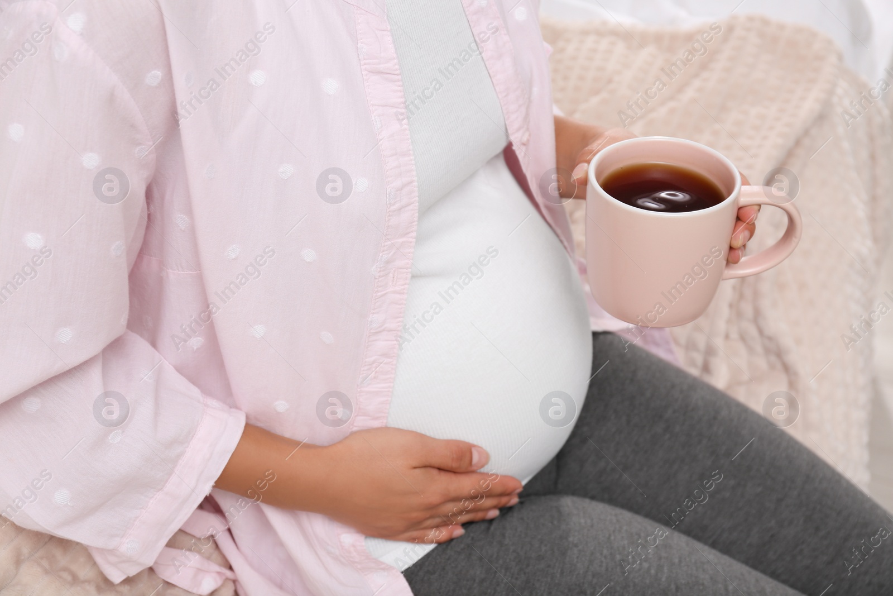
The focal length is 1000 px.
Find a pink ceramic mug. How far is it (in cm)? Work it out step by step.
Position in the image: (670, 242)
Opposite edges: (587, 267), (786, 198)
Span in the image = √((786 − 587)² + (267 − 198)²) = 211 px
Real span ≈ 11.8 cm
Distance = focal length × real span / span in the image = 1000 × 11.8 / 211 = 55.9 cm
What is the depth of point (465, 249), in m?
0.64
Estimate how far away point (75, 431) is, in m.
0.54
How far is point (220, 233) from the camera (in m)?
0.56
